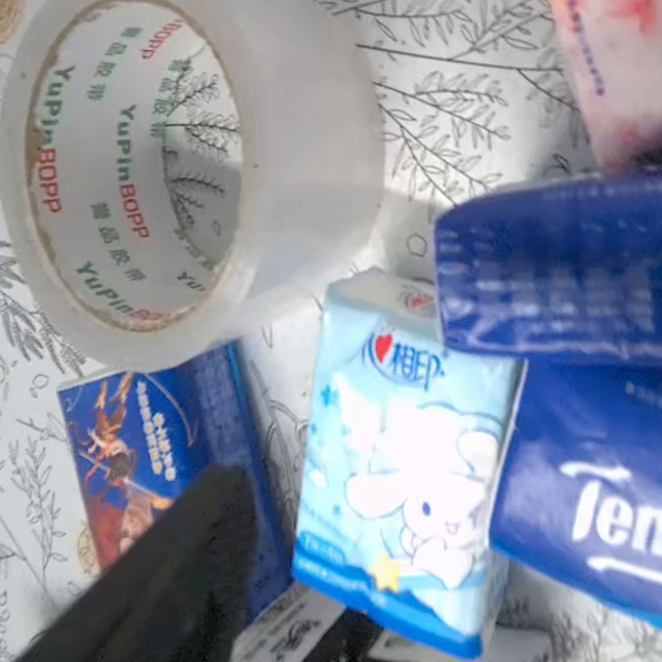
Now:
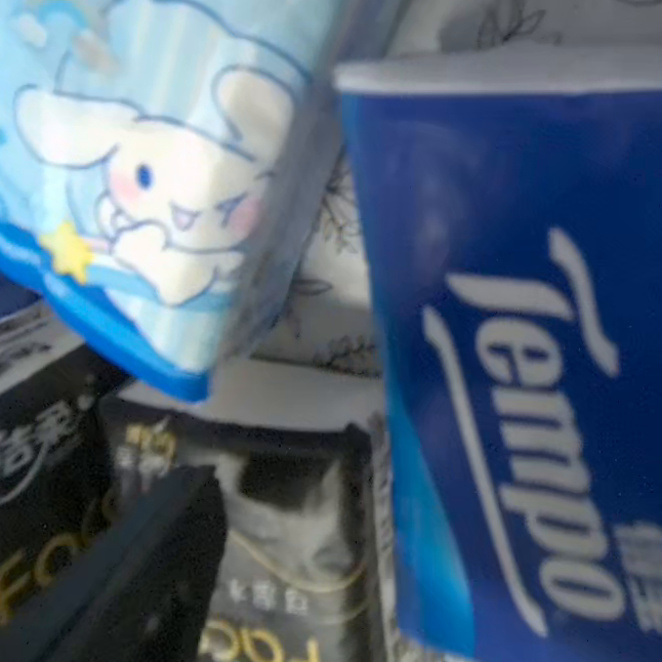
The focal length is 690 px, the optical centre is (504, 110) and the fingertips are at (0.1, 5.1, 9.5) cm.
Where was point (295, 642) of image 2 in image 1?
out of view
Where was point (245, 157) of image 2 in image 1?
[478, 480]
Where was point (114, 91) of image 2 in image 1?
[401, 464]
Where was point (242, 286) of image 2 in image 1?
[487, 563]
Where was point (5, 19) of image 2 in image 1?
[336, 441]
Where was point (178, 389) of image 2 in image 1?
[462, 649]
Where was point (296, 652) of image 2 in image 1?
out of view
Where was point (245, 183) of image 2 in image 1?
[480, 496]
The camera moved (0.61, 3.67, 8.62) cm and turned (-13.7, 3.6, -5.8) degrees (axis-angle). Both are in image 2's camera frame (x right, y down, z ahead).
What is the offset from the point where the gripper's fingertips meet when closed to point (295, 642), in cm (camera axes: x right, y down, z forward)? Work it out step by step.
Same point in image 1: out of view, so can't triangulate
Estimated depth ~ 10.4 cm
Right of the camera ~ -3.2 cm
Down from the camera ~ 7.5 cm
Offset = (right, down, depth) - fingertips = (-3.2, 7.5, 10.4) - (0.1, 5.1, 9.5) = (-3.3, 2.4, 0.9) cm
Between the fingers? no
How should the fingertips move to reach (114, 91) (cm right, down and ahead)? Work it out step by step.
Same point in image 1: (401, 464)
Lens distortion: small
With the camera's turn undone = (401, 464) rotated by (13.7, -3.6, 5.8) degrees = (342, 265)
Shift in x = 342 - 114 = 228 px
Pixels from centre = 342 - 504 = -162 px
Depth = (focal length * move right - pixels from centre * move ahead) / shift = (690 * 0.61 - (-162) * 8.62) / 228 = (420.9 - (-1396.44)) / 228 = 1817.34 / 228 = 8.0 cm
Right of the camera = (x - centre x) * depth / focal length = (114 - 504) * 8.0 / 690 = -4.5 cm
Down from the camera = (y - centre y) * depth / focal length = (91 - 110) * 8.0 / 690 = -0.2 cm
Offset = (right, down, depth) - fingertips = (-4.5, -0.2, 8.0) - (0.1, 5.1, 9.5) = (-4.6, -5.3, -1.5) cm
Between the fingers? no
